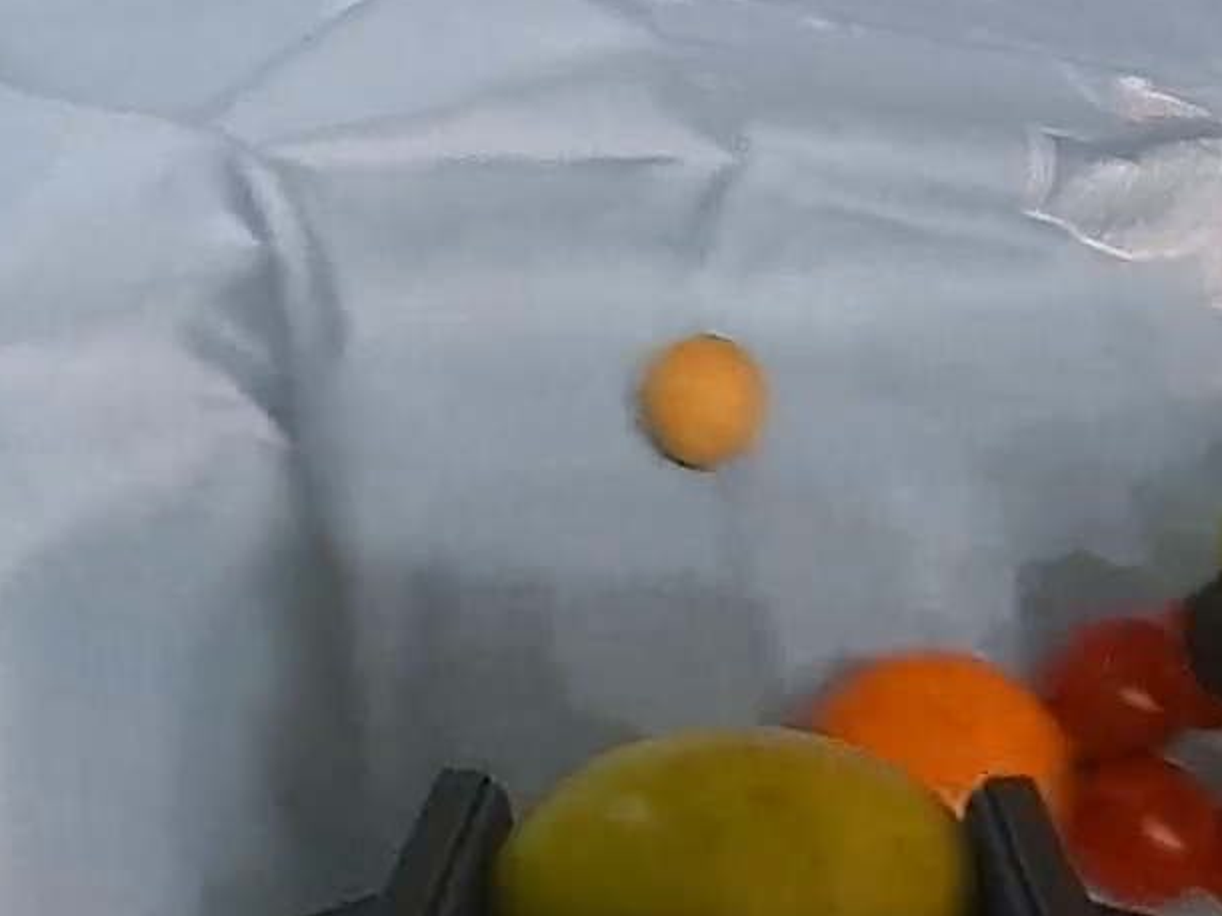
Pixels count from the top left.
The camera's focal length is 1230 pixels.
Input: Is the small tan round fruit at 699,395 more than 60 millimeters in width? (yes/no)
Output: No.
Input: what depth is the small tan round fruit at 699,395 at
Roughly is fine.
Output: ~243 millimeters.
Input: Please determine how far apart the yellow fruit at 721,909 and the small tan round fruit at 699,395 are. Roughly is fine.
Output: ~153 millimeters.
